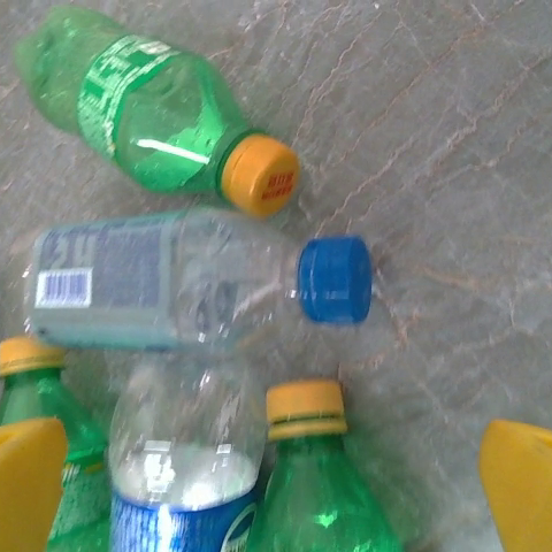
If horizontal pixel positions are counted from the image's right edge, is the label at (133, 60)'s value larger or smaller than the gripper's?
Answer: larger
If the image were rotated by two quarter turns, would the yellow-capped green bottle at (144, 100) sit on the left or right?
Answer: right
